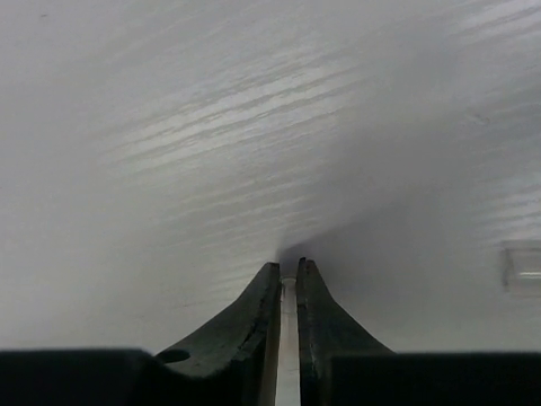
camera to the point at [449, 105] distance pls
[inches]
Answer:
4.8 inches
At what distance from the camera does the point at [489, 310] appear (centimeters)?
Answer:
13.5 centimeters
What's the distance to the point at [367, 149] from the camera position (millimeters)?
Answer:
133 millimeters
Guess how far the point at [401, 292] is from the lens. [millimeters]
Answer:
142 millimeters
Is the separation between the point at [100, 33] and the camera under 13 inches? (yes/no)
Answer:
yes
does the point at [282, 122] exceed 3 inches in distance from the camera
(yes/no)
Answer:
yes
